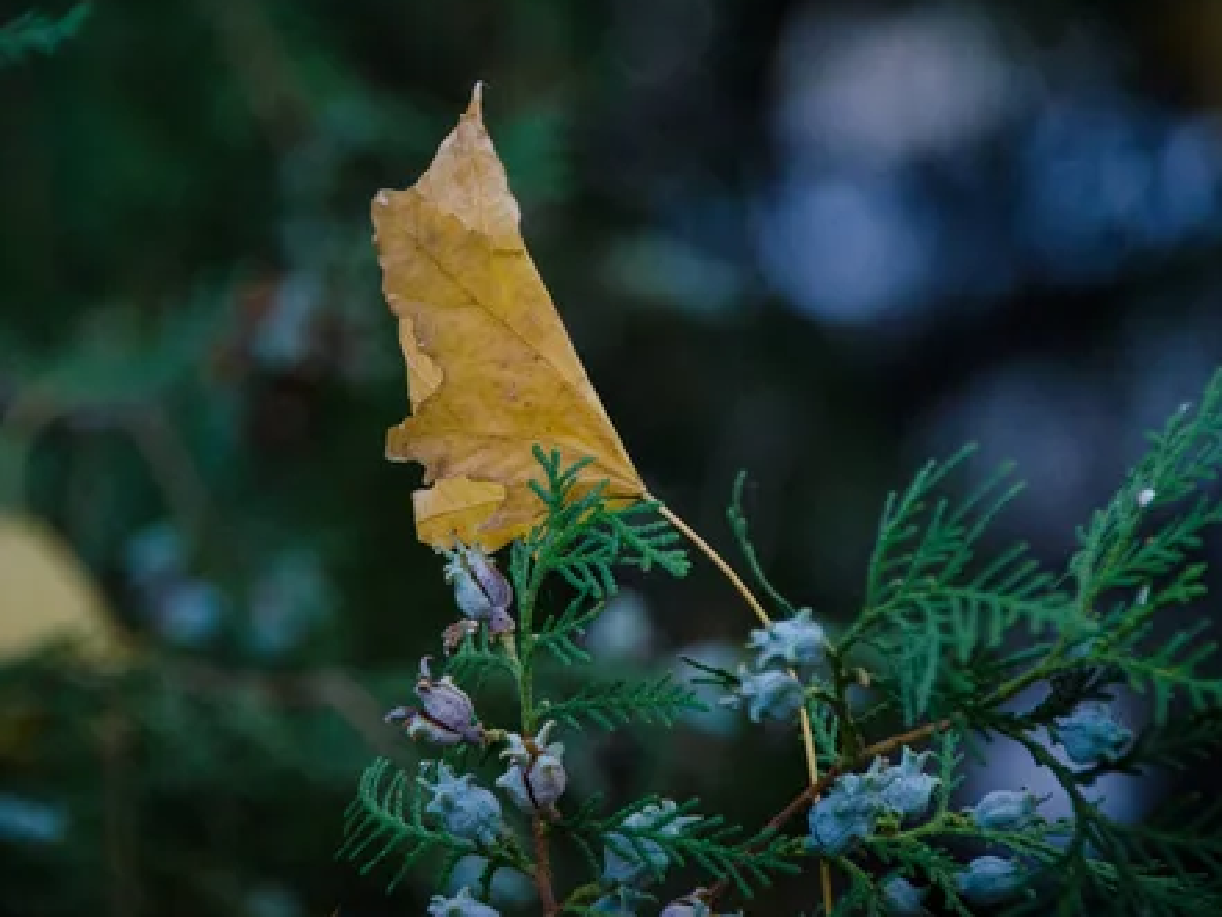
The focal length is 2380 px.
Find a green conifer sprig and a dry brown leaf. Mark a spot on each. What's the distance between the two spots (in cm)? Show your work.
Green conifer sprig: at (397, 824), depth ≈ 40.5 cm
Dry brown leaf: at (483, 353), depth ≈ 42.5 cm
Offset in the image plane ≈ 8.2 cm
Depth offset = 42.5 - 40.5 = 2.0 cm
Straight-line distance = √(offset in the image plane² + depth offset²) = √(8.2² + 2.0²) = 8.4 cm
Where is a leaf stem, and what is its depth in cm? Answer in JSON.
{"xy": [713, 558], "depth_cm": 40.0}
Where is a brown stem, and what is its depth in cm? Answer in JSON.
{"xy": [832, 779], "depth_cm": 40.3}
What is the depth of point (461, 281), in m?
0.423
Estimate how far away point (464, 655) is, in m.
0.412
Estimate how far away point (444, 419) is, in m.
0.423
